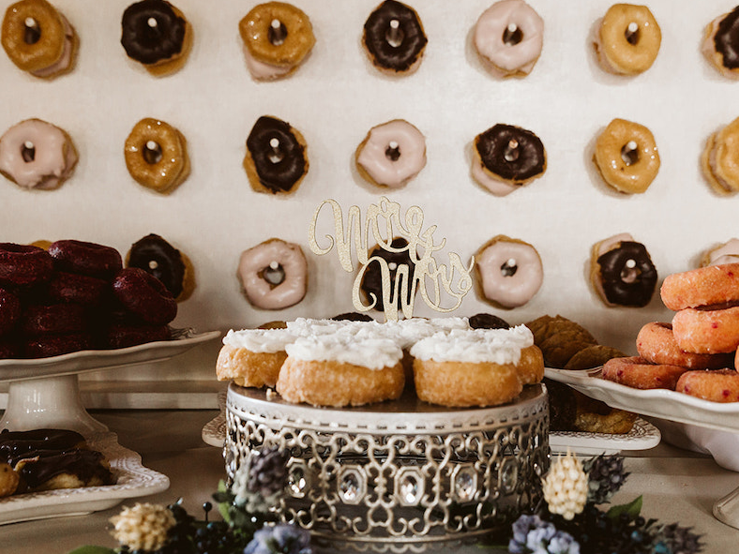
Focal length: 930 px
Whats the length of the ornate silver cake stand seen at x=397, y=466
=> 8.3 inches.
Of the two, the white ceramic cake stand seen at x=47, y=380 and the ornate silver cake stand seen at x=397, y=466, which is closest to the camera?
=> The ornate silver cake stand.
Determine the distance from the white ceramic cake stand seen at x=47, y=380 to the ornate silver cake stand seen at x=397, y=466.
=> 16.1 inches.
